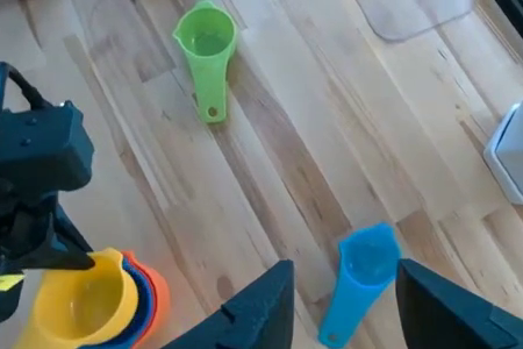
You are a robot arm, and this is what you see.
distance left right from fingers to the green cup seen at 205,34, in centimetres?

Just about 14.4 centimetres left.

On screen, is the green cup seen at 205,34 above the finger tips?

Yes.

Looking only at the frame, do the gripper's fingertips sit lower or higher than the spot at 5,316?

In the frame, the gripper's fingertips appear higher than the spot at 5,316.

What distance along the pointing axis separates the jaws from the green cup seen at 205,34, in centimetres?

The green cup seen at 205,34 is 40.3 centimetres ahead.

